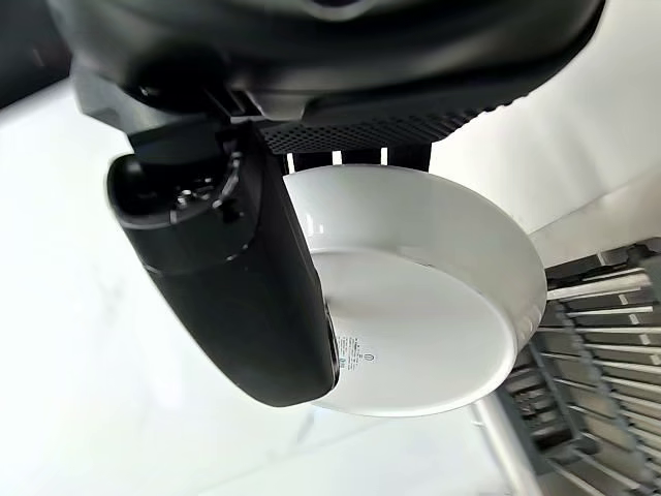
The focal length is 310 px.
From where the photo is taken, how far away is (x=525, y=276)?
0.471ft

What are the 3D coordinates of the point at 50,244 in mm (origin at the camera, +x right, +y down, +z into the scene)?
(-563, -22, 631)

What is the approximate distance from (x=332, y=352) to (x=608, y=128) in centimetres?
20.6

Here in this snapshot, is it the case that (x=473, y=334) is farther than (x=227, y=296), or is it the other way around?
(x=473, y=334)

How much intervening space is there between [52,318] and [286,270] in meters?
0.763

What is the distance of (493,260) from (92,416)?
2.364 feet

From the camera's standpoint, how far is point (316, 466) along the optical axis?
1.677 ft

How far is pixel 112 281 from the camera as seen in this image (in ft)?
1.997

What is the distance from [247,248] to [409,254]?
0.076 metres

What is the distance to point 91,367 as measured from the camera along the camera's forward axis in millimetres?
579

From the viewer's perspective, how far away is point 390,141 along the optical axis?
0.265 feet

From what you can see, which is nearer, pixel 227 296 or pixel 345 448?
pixel 227 296

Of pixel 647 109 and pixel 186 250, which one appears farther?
pixel 647 109

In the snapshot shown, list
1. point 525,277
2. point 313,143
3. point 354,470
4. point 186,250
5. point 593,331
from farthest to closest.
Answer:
point 354,470
point 593,331
point 525,277
point 313,143
point 186,250

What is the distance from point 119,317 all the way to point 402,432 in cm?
55.2

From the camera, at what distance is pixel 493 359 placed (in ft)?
0.527

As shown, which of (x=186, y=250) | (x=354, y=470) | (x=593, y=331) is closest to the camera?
(x=186, y=250)

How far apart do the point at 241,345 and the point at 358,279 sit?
0.072 m

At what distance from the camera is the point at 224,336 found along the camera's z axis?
0.215ft

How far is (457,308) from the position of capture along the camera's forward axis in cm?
13.9

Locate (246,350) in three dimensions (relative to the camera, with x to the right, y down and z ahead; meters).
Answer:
(-0.018, 0.021, 0.069)

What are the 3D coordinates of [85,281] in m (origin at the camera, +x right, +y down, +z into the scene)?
(-0.476, 0.051, 0.612)

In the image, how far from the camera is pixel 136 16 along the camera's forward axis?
0.120ft
